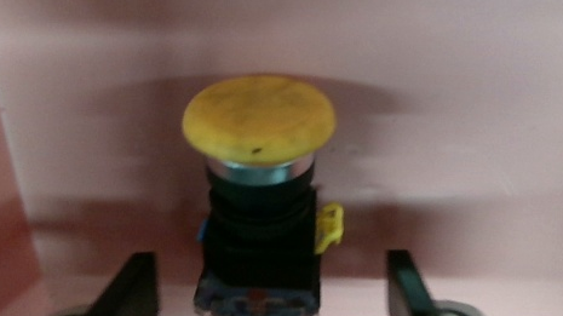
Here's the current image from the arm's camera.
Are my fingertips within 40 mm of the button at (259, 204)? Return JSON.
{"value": false}
